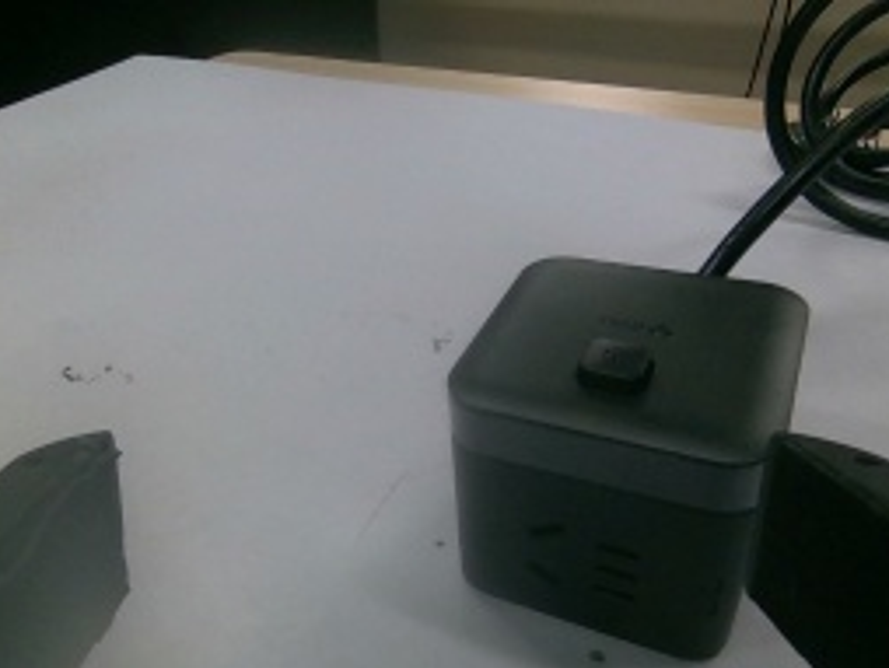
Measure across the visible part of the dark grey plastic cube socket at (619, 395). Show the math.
Actual size ≈ 7.8 cm
Edge pixels: (560, 618), (653, 270)
Size in the image = √((653 − 560)² + (618 − 270)²) = 360 px
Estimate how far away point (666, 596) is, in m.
0.147
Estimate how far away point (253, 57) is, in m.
0.641
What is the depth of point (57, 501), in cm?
8.0
